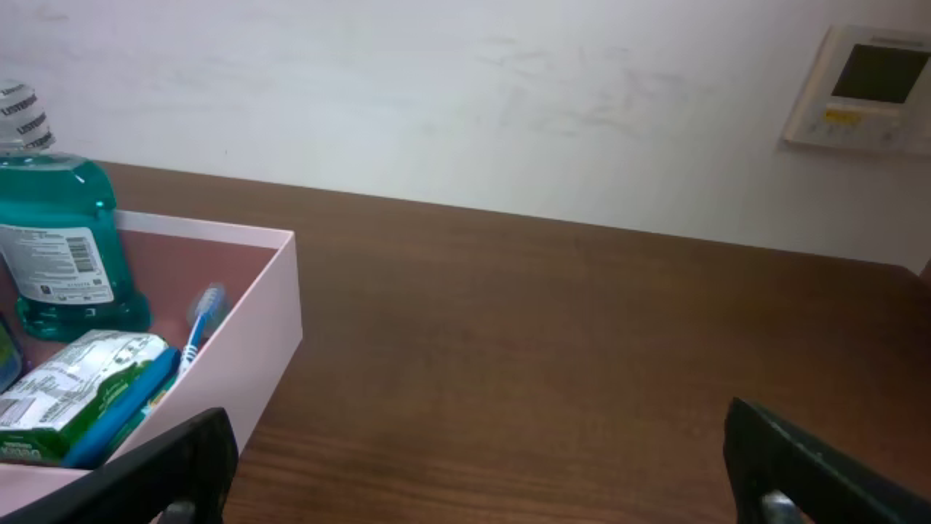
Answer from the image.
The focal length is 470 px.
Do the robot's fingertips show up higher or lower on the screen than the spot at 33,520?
Higher
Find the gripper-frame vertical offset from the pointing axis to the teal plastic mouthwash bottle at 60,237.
0.035 metres down
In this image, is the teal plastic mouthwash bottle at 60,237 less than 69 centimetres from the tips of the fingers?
Yes
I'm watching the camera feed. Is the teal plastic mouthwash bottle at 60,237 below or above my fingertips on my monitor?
Above
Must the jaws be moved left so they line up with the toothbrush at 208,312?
Yes
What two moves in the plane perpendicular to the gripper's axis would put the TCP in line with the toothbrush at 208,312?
0.173 metres left, 0.094 metres down
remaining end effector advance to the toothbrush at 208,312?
0.203 metres
